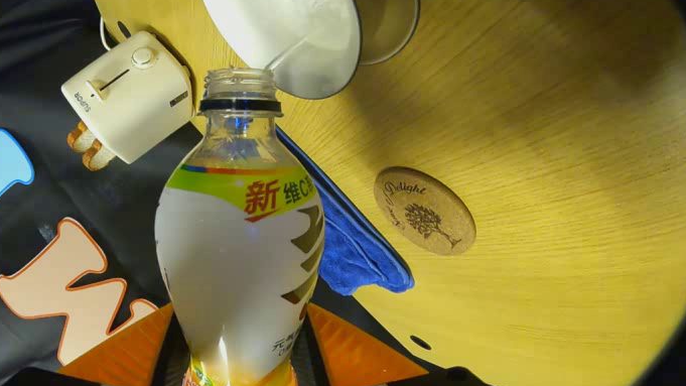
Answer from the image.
**Question:** Tell me the distance between the camera and point 18,342. Tell me briefly.
**Answer:** The depth is 375 mm.

**Question:** How far from the camera would you say point 77,317 is? Tell me briefly.
**Answer:** Approximately 456 mm.

**Question:** Find the depth of point 43,138. Tell me briefly.
**Answer:** 467 mm, roughly.

**Question:** Point 424,274 nearer to the lens than point 512,165?
**Answer:** No.

**Question:** Give me the direct distance from point 424,274 to point 512,165. Tell me briefly.
**Answer:** I get 238 mm.

**Question:** distance point 180,220 and point 77,317
Tell me briefly.
**Answer:** About 680 mm.

**Question:** Depth of point 180,220 from the viewer? Tell me briefly.
**Answer:** About 85 mm from the camera.

**Question:** Between point 93,256 and point 43,138, how far is it? Tell me briefly.
**Answer:** 330 mm or so.

